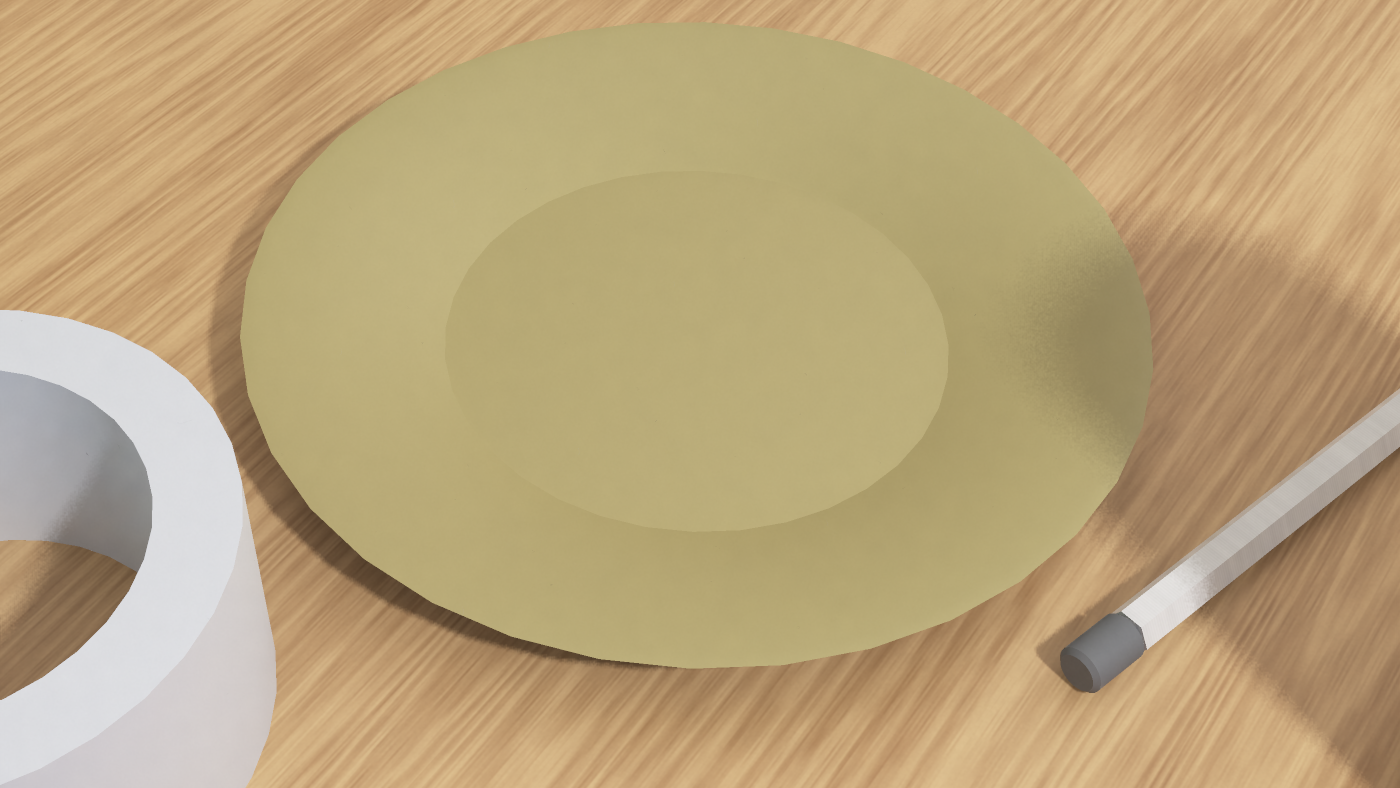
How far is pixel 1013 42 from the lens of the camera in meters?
0.513

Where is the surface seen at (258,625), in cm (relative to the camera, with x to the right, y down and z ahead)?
(-7.6, 4.0, 35.4)

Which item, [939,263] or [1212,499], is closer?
[1212,499]

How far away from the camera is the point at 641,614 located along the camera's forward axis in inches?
14.61

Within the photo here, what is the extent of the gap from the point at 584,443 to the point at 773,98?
11.0cm

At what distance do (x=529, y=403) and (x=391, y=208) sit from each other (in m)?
0.060

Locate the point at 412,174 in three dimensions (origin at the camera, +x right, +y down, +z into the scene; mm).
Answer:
(-64, -49, 453)

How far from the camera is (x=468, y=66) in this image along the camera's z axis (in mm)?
474

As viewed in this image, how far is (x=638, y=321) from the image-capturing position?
0.435 m

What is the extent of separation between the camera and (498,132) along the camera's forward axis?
1.526 feet

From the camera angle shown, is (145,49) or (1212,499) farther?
(145,49)

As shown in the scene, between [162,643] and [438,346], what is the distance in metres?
0.121

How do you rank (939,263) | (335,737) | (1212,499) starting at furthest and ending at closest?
(939,263), (1212,499), (335,737)

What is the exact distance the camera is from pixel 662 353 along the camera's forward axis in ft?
1.408

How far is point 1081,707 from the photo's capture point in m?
0.377

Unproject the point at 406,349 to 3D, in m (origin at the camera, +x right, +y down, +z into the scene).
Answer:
(-0.061, -0.009, 0.423)

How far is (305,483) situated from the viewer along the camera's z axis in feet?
1.268

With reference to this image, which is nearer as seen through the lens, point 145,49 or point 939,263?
point 939,263

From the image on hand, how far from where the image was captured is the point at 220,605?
0.328m

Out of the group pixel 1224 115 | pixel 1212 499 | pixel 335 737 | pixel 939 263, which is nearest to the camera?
pixel 335 737

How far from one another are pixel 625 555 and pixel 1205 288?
0.153 meters

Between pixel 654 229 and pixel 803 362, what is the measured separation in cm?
5.1

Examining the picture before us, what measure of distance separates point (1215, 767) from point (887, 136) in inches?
6.63
